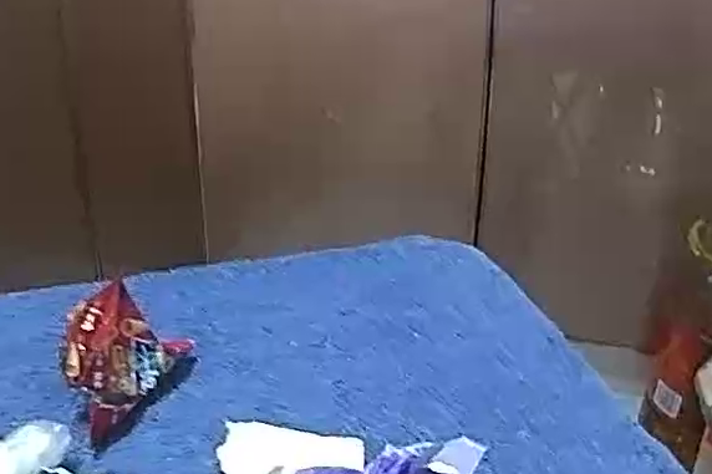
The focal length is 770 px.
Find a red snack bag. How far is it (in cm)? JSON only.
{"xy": [110, 356], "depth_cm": 42.6}
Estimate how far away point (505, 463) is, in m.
0.384
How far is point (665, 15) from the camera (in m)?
0.863
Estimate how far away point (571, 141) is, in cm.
99.6
